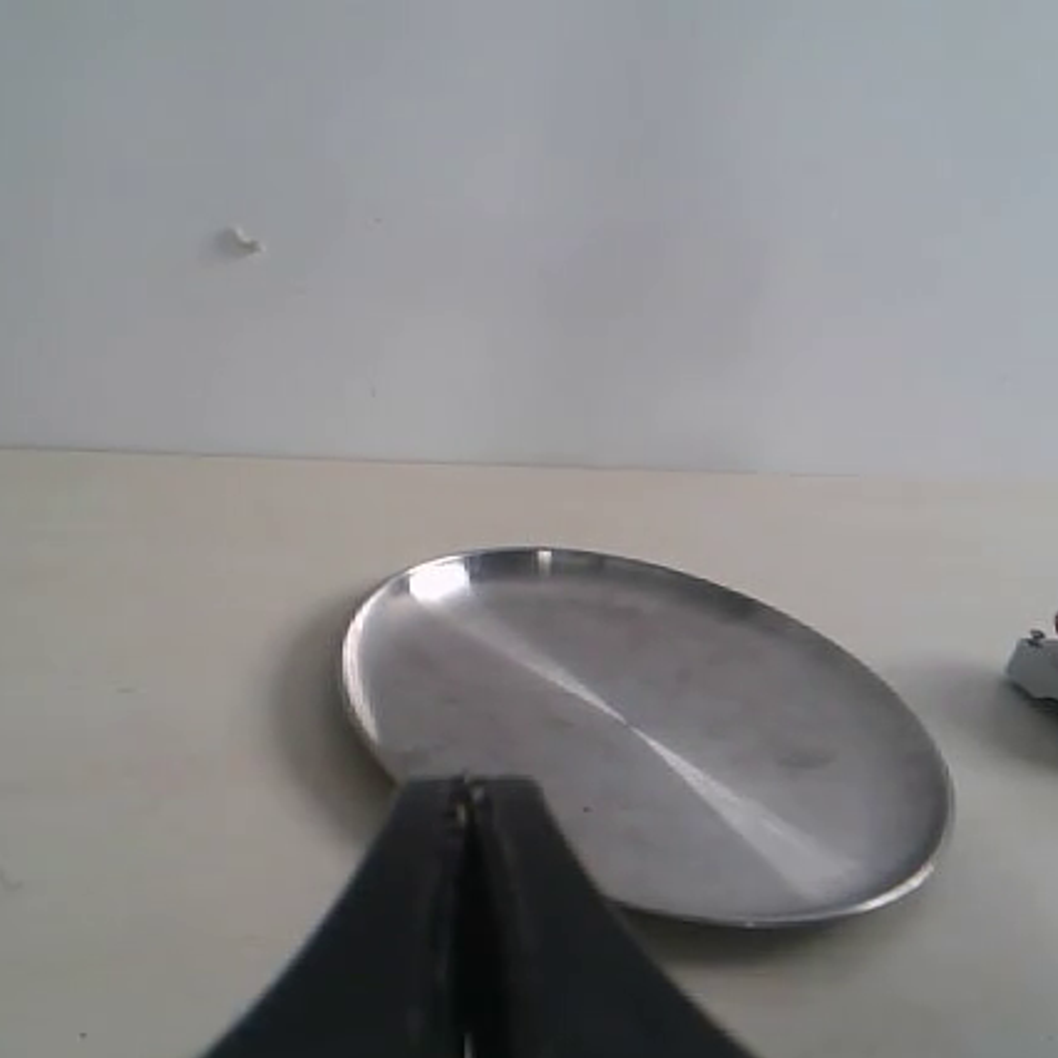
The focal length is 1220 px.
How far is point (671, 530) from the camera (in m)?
0.726
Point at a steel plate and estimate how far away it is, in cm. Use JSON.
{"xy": [731, 771], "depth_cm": 51.0}
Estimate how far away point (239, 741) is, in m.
0.471
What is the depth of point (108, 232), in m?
0.620
